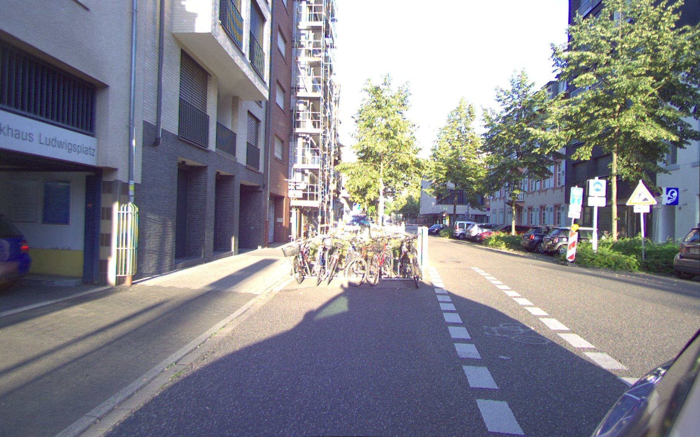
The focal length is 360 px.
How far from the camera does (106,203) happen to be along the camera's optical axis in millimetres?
7146

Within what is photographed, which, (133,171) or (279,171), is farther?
(279,171)

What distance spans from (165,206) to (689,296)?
11.5 meters

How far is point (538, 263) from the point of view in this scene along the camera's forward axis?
1298cm

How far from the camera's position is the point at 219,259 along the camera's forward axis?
39.1ft

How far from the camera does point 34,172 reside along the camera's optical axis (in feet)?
24.8

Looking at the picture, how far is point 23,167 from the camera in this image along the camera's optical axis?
732cm

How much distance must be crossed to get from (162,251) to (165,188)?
1.47m

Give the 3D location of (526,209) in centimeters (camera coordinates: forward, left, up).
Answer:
(3537, -1770, 41)

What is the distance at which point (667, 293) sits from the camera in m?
7.44

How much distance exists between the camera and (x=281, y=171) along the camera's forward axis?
2000cm

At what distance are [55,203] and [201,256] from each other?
408 centimetres

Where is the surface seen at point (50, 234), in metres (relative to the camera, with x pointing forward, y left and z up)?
(7.53, 6.13, -0.40)

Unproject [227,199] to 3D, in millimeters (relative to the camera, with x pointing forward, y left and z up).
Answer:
(13377, 4360, 539)

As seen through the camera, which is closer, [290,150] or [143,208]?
[143,208]

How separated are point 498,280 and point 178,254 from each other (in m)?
8.86

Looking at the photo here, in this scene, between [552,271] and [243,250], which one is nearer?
[552,271]

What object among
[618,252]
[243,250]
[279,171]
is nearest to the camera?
[618,252]

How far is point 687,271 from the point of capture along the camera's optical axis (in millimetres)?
10629

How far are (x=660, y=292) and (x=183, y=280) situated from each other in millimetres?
10087

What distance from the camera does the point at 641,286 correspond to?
827cm

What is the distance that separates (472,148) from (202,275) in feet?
111

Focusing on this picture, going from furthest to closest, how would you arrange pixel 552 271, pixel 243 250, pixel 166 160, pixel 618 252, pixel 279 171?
pixel 279 171 → pixel 243 250 → pixel 618 252 → pixel 552 271 → pixel 166 160
